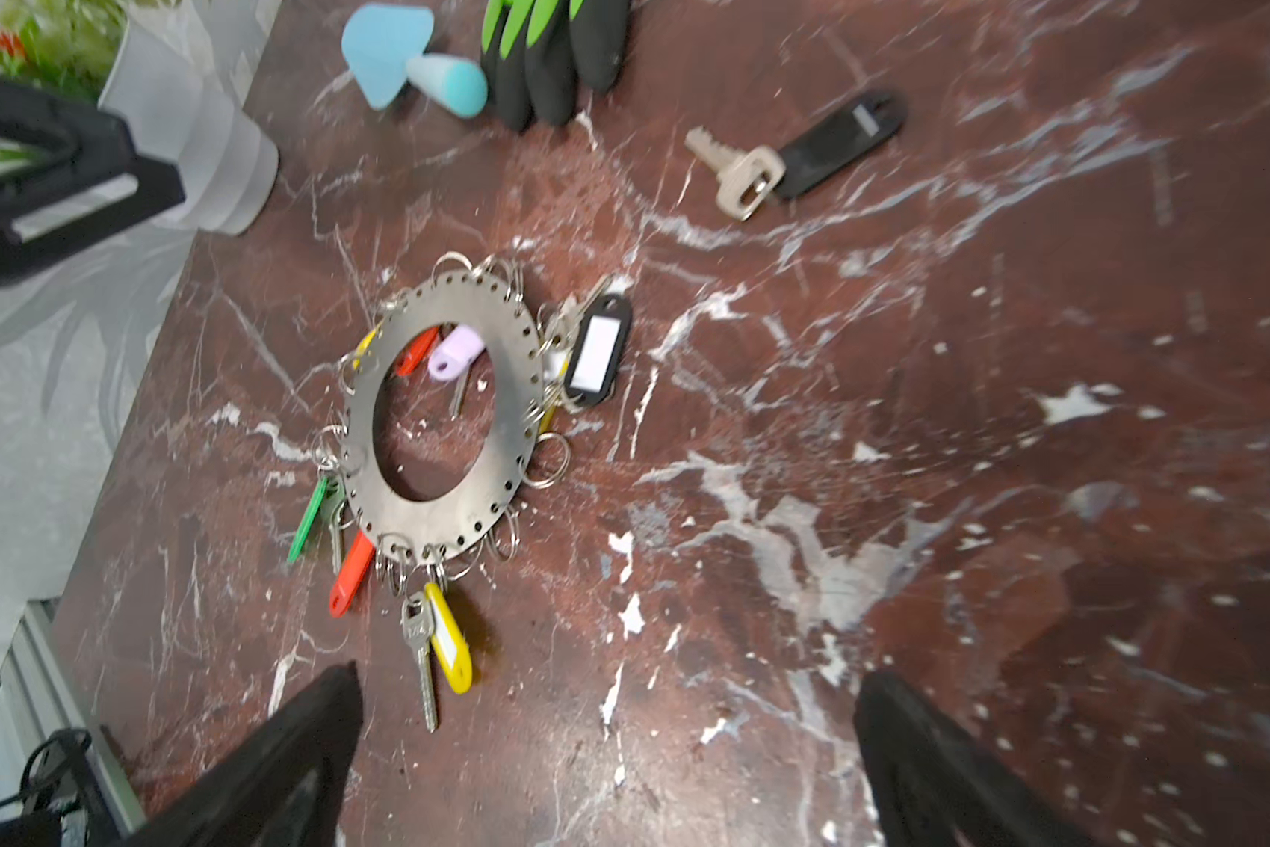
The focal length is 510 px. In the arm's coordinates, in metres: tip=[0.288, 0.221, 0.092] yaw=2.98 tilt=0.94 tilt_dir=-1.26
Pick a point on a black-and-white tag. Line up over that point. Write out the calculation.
Black-and-white tag: at (595, 350)
Spot straight below the gripper: (736, 647)
Gap right in the picture ~ -0.048 m
Gap up in the picture ~ 0.107 m
Picture right, in the arm's axes = (cos(yaw), sin(yaw)) = (cos(2.98), sin(2.98)) = (-0.987, 0.161)
Picture up, in the arm's axes = (-sin(yaw), cos(yaw)) = (-0.161, -0.987)
Move = gap right * picture right + gap up * picture up = -0.048 * (-0.987, 0.161) + 0.107 * (-0.161, -0.987) = (0.030, -0.113) m
Goal = tip + move = (0.288, 0.221) + (0.030, -0.113) = (0.318, 0.108) m
Distance to move = sqrt(0.030**2 + (-0.113)**2) = 0.117 m
Lined up to begin with (within 0.02 m)? 0.117 >= 0.02, so no
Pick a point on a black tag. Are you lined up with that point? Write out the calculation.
Black tag: at (796, 156)
Spot straight below the gripper: (736, 647)
Gap right in the picture ~ 0.041 m
Gap up in the picture ~ 0.161 m
Picture right, in the arm's axes = (cos(yaw), sin(yaw)) = (cos(2.98), sin(2.98)) = (-0.987, 0.161)
Picture up, in the arm's axes = (-sin(yaw), cos(yaw)) = (-0.161, -0.987)
Move = gap right * picture right + gap up * picture up = 0.041 * (-0.987, 0.161) + 0.161 * (-0.161, -0.987) = (-0.066, -0.152) m
Goal = tip + move = (0.288, 0.221) + (-0.066, -0.152) = (0.222, 0.069) m
Distance to move = sqrt((-0.066)**2 + (-0.152)**2) = 0.166 m
Lined up (within 0.02 m)? 0.166 >= 0.02, so no
